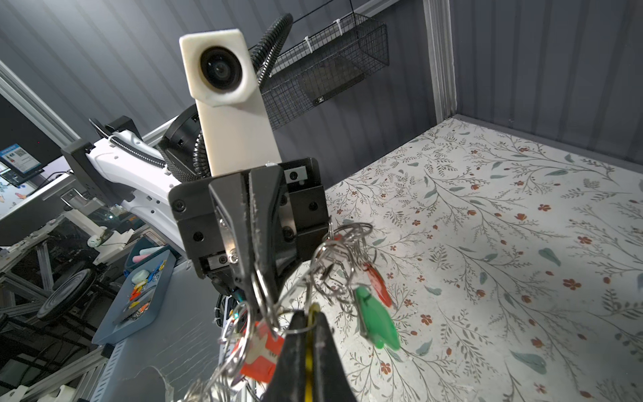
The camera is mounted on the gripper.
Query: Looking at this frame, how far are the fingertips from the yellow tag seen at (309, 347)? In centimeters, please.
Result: 1.9
